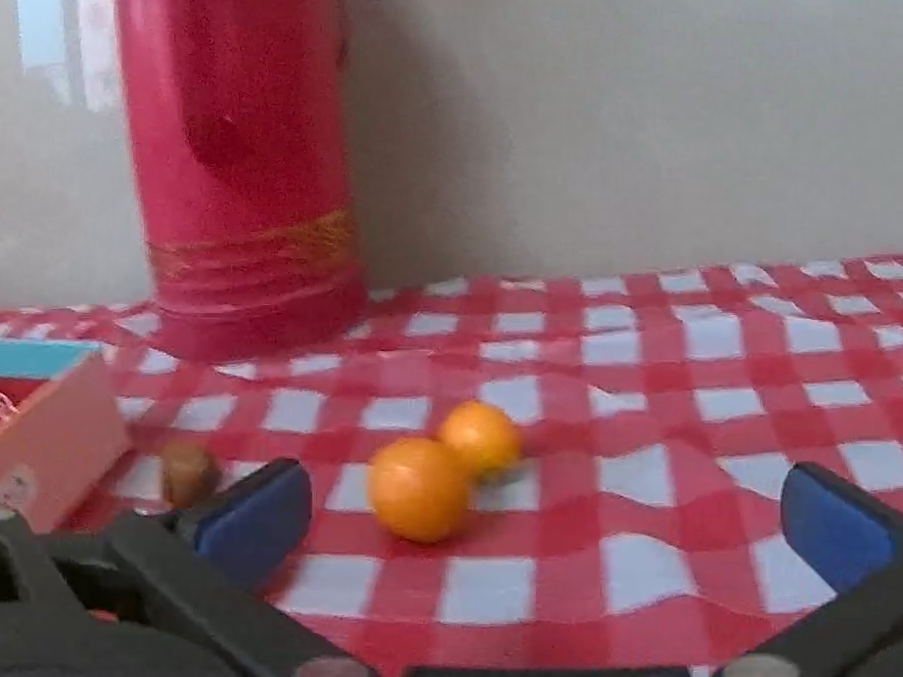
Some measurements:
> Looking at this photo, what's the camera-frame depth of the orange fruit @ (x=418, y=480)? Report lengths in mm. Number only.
243
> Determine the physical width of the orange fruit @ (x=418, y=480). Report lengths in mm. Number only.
36
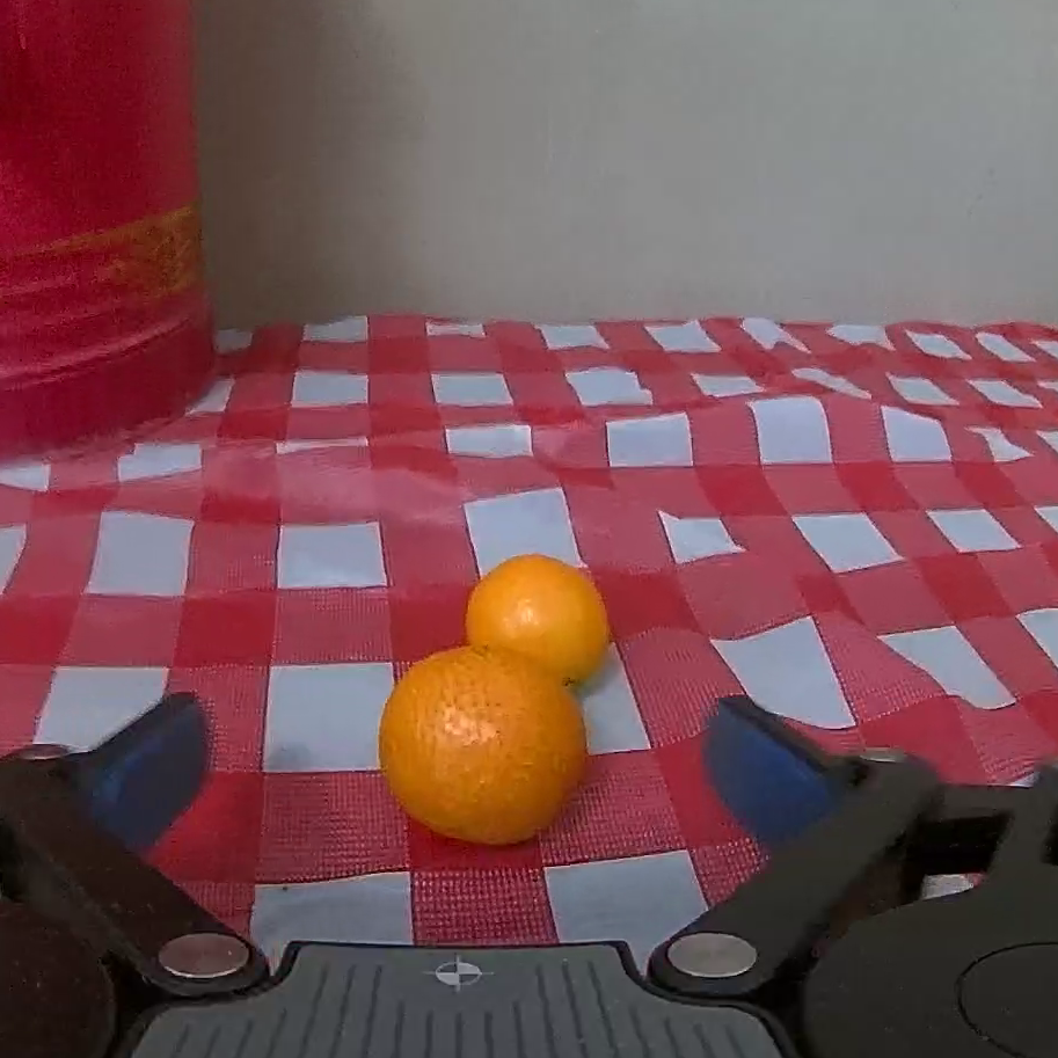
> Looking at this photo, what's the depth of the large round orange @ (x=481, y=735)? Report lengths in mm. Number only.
145
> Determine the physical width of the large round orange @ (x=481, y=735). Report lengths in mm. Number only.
38
